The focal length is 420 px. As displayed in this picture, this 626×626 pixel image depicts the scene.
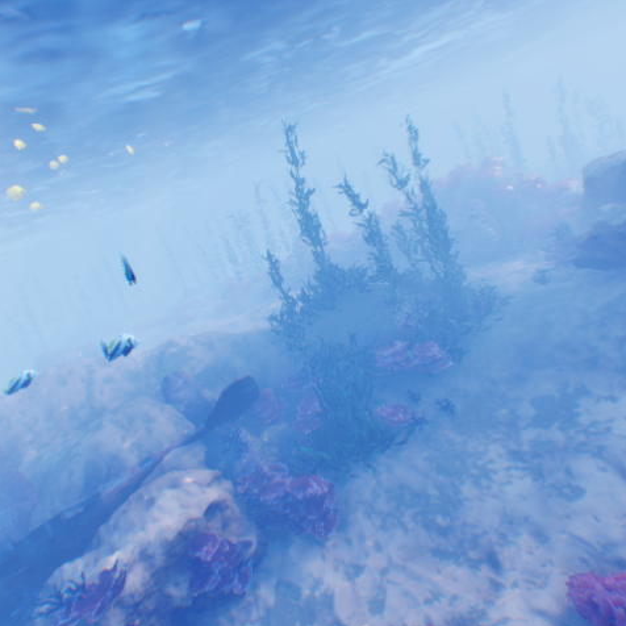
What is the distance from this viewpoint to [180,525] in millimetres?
9552

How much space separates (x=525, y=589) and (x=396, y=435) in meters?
4.71

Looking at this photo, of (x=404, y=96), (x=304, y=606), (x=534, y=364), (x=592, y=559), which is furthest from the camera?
(x=404, y=96)

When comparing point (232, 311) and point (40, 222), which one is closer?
point (232, 311)

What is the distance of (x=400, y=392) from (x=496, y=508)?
4.42m

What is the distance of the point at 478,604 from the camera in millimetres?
8271

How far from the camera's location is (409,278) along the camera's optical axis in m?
16.8

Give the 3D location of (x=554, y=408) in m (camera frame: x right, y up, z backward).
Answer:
(5.87, -2.26, -10.90)

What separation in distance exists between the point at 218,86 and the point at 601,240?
17380mm

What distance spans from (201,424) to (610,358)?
35.9 feet

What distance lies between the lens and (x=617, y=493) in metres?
8.70

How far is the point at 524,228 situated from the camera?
839 inches

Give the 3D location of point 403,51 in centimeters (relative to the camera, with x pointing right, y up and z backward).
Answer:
(587, 1711, -2625)

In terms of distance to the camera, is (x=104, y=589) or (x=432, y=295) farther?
(x=432, y=295)

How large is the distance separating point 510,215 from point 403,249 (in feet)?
26.7

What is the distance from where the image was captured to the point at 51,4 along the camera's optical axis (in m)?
9.25

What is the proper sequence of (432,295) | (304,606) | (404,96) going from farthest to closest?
1. (404,96)
2. (432,295)
3. (304,606)

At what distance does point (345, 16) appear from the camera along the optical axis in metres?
16.8

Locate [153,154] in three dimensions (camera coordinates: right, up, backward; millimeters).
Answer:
(-11579, 11517, -28880)

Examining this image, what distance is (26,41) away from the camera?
10.3 meters

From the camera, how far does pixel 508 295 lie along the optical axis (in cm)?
1569

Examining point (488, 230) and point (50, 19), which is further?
point (488, 230)

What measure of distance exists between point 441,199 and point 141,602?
2420 cm
